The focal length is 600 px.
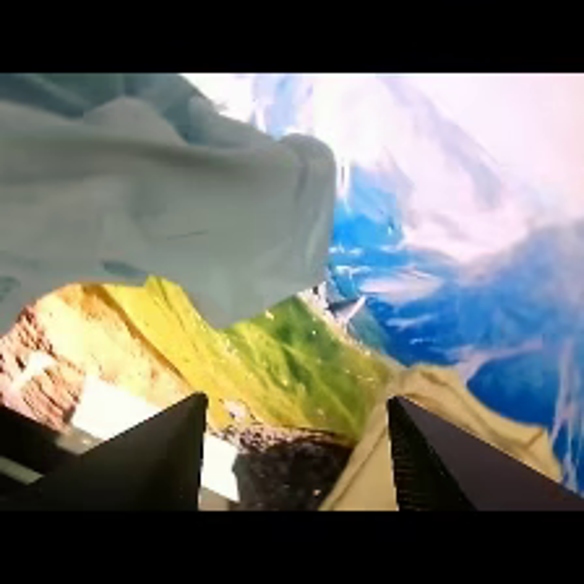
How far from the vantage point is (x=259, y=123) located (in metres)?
0.49

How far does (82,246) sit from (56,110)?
0.10 metres

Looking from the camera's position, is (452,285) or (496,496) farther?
(452,285)

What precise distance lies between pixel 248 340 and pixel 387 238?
0.510 feet

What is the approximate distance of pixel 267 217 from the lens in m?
0.49

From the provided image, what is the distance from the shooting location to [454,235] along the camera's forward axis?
0.56m

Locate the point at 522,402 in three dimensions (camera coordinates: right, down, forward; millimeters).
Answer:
(271, 80, 611)

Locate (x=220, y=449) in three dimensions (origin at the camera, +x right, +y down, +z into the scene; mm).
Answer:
(-33, 113, 537)

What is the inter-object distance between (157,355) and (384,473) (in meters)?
0.24

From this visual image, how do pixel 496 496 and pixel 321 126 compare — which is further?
pixel 321 126

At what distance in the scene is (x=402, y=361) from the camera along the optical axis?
1.860 ft

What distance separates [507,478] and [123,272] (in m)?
0.40

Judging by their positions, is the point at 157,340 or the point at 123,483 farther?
the point at 157,340

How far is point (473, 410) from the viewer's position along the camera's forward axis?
23.45 inches

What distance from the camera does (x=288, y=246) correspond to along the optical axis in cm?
50.8

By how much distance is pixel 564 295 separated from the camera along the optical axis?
23.49 inches

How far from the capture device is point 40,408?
1.619ft

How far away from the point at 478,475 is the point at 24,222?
39.4cm

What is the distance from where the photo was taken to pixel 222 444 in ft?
1.76

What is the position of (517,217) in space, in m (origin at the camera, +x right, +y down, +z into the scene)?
(0.247, -0.101, 0.568)

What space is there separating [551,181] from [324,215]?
0.751 feet
